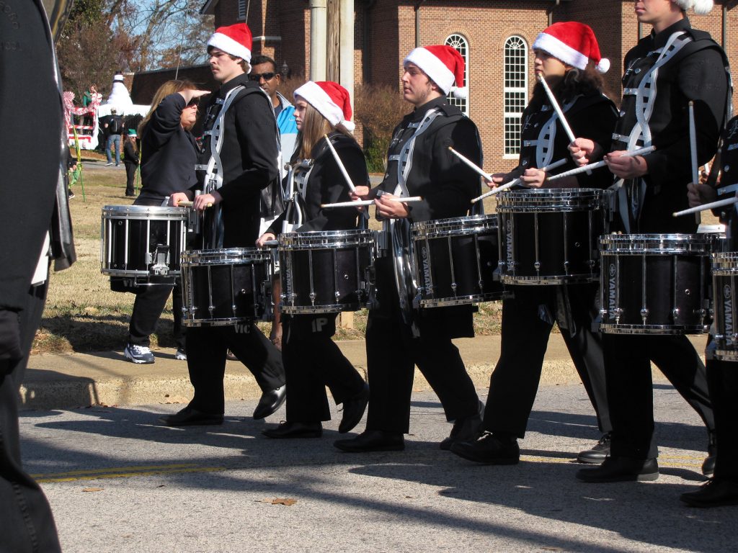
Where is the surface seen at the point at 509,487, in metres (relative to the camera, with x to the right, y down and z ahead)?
(0.67, 1.00, 10.36)

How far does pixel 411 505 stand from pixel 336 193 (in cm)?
311

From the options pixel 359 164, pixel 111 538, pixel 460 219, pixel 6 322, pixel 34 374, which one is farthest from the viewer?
pixel 34 374

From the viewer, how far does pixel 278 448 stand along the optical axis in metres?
12.3

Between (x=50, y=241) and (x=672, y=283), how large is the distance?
148 inches

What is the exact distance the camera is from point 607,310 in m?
9.40

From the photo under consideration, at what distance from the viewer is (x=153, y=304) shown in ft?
55.4

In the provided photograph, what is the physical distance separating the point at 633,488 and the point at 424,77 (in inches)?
112

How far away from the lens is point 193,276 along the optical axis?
12142 millimetres

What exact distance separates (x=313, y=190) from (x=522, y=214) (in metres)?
2.71

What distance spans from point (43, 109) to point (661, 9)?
522 cm

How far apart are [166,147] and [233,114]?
167 inches

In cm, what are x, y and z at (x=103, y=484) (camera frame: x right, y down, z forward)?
(-130, 102, 1067)

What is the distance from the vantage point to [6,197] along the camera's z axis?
205 inches

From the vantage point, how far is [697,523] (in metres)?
9.05

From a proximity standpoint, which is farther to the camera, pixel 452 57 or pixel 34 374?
pixel 34 374

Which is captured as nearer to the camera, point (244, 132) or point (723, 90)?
point (723, 90)

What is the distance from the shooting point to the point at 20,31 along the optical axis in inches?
210

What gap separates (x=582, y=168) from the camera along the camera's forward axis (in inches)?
397

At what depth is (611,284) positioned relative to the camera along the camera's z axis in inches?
368

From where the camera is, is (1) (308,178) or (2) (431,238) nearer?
(2) (431,238)

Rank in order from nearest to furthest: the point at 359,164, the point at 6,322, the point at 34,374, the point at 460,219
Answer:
the point at 6,322
the point at 460,219
the point at 359,164
the point at 34,374

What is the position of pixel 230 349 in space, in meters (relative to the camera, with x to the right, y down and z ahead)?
(-0.85, 0.45, 13.40)
